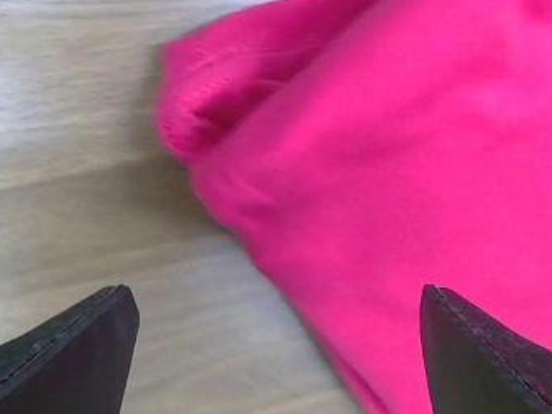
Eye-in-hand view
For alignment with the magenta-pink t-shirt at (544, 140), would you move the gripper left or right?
right

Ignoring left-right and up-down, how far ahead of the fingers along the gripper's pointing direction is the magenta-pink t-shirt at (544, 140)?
7.5 cm

